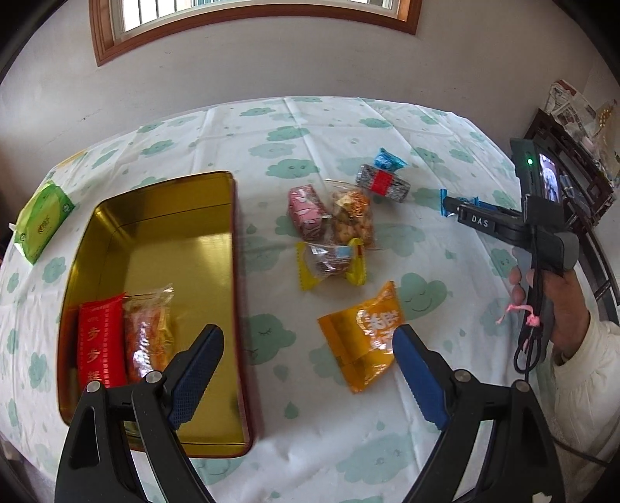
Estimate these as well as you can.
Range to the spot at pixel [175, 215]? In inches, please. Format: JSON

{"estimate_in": 9.6}

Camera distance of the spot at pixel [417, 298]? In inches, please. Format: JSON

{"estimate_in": 8.2}

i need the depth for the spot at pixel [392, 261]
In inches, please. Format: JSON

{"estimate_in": 9.0}

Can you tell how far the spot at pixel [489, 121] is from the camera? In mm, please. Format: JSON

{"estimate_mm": 1165}

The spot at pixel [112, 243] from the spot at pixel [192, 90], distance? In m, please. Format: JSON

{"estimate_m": 1.023}

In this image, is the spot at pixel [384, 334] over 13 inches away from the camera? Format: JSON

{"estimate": false}

